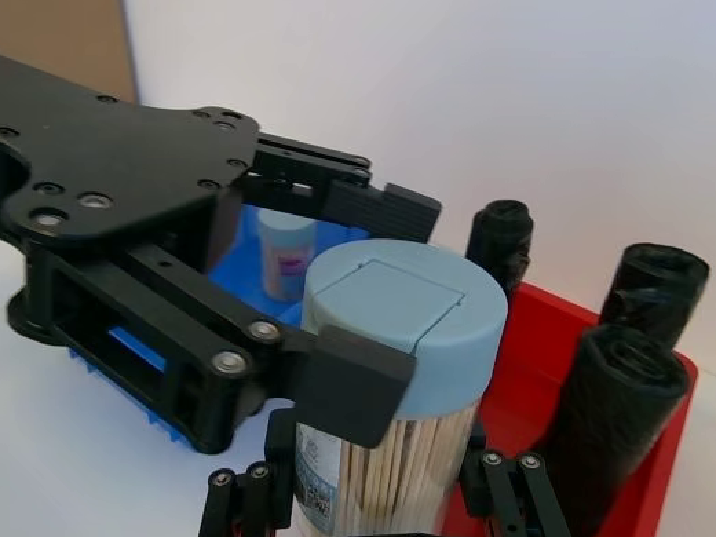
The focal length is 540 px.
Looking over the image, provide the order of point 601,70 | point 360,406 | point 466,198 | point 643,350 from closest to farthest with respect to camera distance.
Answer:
point 360,406 → point 643,350 → point 601,70 → point 466,198

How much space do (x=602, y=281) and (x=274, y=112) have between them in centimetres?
41.6

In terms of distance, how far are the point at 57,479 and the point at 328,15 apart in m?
0.47

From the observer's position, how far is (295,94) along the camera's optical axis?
621 mm

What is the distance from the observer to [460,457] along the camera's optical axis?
14.0 centimetres

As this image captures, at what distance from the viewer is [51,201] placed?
9.7 centimetres

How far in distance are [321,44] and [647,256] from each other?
401 mm

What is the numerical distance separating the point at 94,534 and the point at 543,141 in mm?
440

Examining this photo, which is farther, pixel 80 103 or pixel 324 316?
pixel 80 103

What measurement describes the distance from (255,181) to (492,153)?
385 mm

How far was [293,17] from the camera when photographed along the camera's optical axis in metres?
0.57

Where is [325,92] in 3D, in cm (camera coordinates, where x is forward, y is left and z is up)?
(59.3, 3.6, 19.4)

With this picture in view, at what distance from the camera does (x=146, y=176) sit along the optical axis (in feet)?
0.38

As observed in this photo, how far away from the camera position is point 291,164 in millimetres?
159

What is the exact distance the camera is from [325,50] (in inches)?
22.25

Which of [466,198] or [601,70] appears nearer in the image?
[601,70]

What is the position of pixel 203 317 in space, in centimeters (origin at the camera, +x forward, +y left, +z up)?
(9.5, 2.7, -0.8)

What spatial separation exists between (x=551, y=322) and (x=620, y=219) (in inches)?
4.40

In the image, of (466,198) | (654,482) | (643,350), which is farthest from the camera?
(466,198)

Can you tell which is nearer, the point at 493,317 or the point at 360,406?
the point at 360,406

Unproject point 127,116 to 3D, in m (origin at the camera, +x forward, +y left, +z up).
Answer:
(0.136, 0.058, 0.039)

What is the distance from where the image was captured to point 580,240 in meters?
0.49

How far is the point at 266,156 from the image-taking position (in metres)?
0.16
